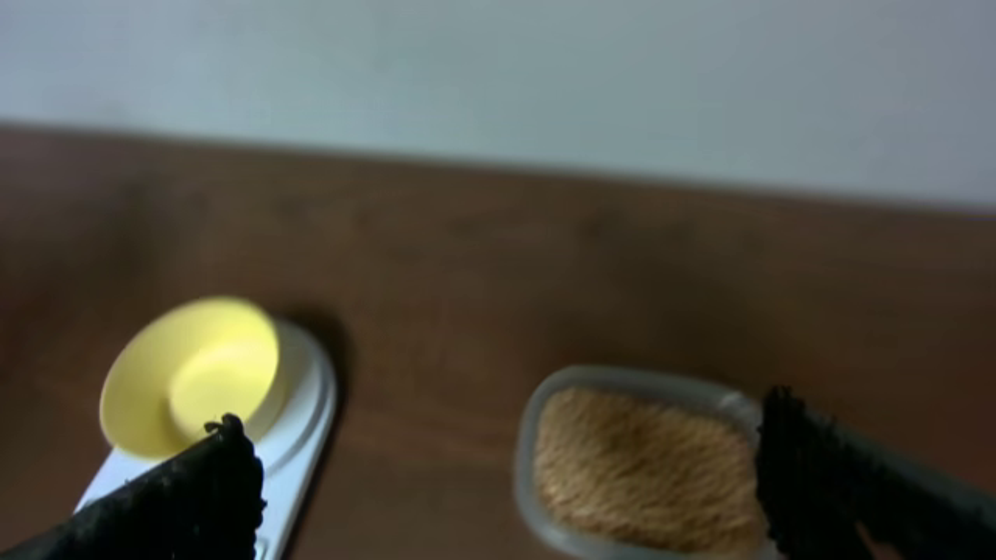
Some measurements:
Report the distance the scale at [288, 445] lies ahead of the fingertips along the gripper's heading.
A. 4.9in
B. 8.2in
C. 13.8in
B.
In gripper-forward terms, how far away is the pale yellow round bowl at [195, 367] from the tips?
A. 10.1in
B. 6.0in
A.
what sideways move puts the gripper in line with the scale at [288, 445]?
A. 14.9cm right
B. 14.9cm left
B.
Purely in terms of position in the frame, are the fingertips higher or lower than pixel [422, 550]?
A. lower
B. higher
B.
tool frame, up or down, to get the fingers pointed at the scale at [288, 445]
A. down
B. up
A.
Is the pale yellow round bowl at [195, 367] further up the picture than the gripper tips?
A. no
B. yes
B.
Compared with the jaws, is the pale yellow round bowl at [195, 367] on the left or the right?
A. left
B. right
A.
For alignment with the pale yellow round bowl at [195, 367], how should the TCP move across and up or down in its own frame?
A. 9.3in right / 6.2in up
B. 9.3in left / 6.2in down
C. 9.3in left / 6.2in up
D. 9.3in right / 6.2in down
B.
